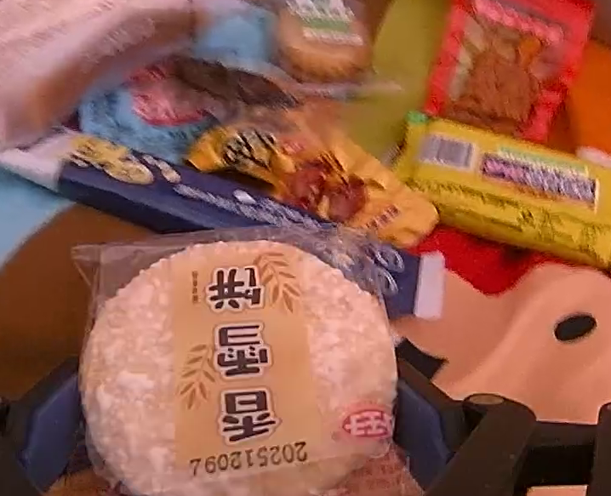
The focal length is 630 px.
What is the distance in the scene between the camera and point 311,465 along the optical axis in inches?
4.35

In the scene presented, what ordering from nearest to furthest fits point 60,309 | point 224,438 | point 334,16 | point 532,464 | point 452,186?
point 532,464 < point 224,438 < point 60,309 < point 452,186 < point 334,16

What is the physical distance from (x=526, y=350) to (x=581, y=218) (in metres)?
0.08

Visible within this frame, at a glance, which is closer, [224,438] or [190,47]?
[224,438]

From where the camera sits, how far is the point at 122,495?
0.353 feet

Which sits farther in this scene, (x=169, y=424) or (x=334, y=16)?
(x=334, y=16)

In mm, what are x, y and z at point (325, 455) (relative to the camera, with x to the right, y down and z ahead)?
(4, 38, 112)

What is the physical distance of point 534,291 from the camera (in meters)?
0.21

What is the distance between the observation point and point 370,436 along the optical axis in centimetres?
11.4

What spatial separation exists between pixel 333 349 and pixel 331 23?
8.01 inches

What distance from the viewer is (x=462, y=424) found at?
102 mm

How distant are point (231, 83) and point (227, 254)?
150mm

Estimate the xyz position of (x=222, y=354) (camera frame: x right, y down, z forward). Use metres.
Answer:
(-0.016, 0.021, 0.120)

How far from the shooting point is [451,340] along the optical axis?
0.20 meters

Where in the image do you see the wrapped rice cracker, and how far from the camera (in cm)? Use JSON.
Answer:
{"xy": [238, 386], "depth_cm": 11.7}

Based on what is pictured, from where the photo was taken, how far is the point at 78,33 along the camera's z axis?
0.760 ft

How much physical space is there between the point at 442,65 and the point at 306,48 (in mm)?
70

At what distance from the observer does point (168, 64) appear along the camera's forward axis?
0.876 ft
